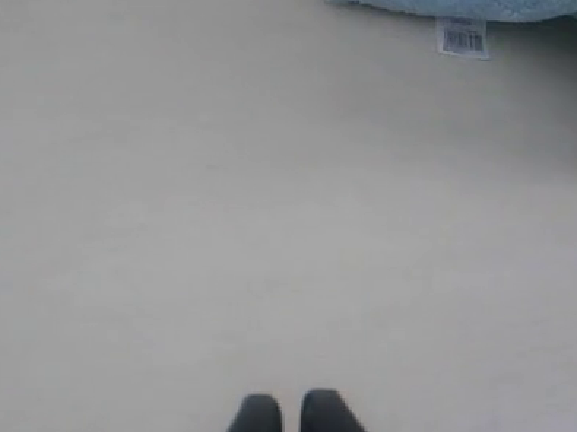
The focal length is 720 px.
I'm wondering whether the small white label is less wide than 6 cm.
Yes.

What's the camera's distance to the small white label? A rough figure will do.
That's 41 cm.

